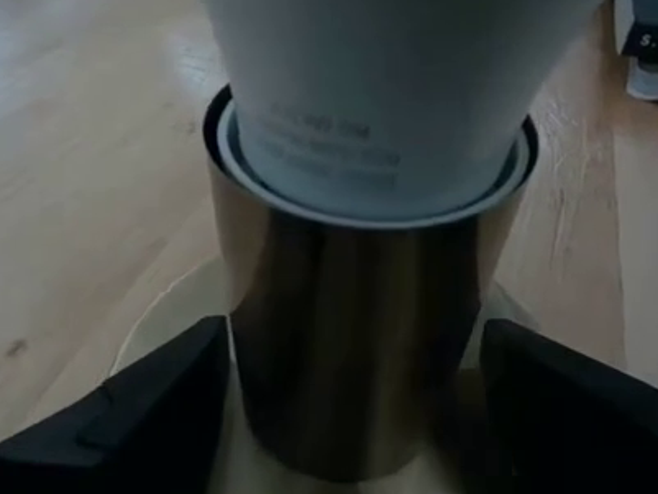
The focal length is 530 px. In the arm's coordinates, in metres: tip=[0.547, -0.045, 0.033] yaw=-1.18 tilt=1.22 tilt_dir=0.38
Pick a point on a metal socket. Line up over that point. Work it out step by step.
Metal socket: at (351, 345)
Going straight down, the gripper lands at: (344, 412)
Offset right in the image ≈ -0.003 m
Offset up in the image ≈ -0.018 m (measured in the arm's xy plane; from this camera angle, the point appears above the landing spot)
Image right, in the arm's axes = (cos(yaw), sin(yaw)) = (cos(-1.18), sin(-1.18)) = (0.381, -0.925)
Image up, in the arm's axes = (-sin(yaw), cos(yaw)) = (0.925, 0.381)
Move = offset right × image right + offset up × image up = -0.003 × (0.381, -0.925) + (-0.018) × (0.925, 0.381) = (-0.018, -0.004) m
New position = tip + move = (0.547, -0.045) + (-0.018, -0.004) = (0.529, -0.049) m
Distance to move = √((-0.018)² + (-0.004)²) = 0.018 m
Lined up before moving (within 0.02 m)? 0.018 < 0.02, so yes
